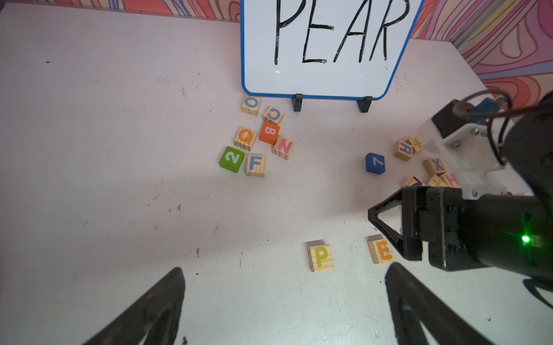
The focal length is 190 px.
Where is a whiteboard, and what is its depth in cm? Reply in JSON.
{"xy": [281, 72], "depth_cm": 34.3}
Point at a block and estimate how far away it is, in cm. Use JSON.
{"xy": [321, 261], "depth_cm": 26.2}
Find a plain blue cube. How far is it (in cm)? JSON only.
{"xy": [375, 166], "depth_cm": 34.6}
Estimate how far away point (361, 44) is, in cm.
34.1
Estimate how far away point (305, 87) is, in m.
0.366
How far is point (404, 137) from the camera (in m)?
0.411
